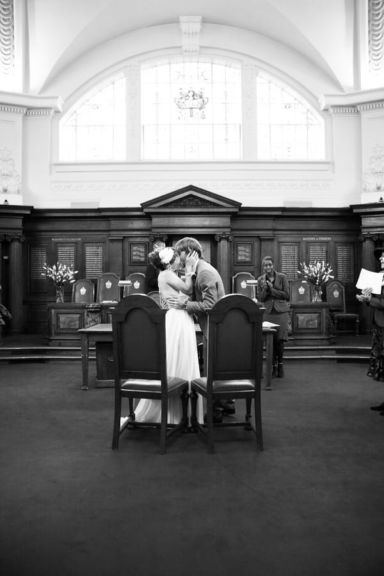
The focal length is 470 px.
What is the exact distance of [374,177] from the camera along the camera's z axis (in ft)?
36.7

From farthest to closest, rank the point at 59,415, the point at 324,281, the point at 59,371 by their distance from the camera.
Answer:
the point at 324,281
the point at 59,371
the point at 59,415

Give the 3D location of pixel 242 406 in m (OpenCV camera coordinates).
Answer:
(0.55, 1.29, 5.09)

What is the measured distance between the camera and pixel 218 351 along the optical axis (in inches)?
139

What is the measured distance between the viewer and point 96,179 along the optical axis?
11586mm

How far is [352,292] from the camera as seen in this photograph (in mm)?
11312

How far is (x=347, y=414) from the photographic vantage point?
182 inches

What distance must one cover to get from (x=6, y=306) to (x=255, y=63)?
8.76 metres

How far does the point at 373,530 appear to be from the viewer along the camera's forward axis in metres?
2.32

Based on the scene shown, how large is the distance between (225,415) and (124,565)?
2.70m

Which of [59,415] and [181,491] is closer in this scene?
[181,491]

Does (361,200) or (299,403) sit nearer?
(299,403)

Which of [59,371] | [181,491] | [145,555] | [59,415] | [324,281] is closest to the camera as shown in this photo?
[145,555]

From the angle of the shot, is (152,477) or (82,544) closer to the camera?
(82,544)

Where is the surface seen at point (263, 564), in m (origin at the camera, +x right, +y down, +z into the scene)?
(0.31, 1.20, 2.03)

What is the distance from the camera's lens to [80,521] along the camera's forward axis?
241cm

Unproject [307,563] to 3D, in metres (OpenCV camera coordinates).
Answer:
(0.50, 1.20, 2.04)

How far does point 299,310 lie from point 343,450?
16.9ft

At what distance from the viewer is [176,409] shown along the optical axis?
4.05 meters

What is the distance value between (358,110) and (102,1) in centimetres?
657

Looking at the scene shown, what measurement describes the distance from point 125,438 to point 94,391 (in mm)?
2049

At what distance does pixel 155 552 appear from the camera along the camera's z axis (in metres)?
2.12

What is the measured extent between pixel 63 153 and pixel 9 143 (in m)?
1.33
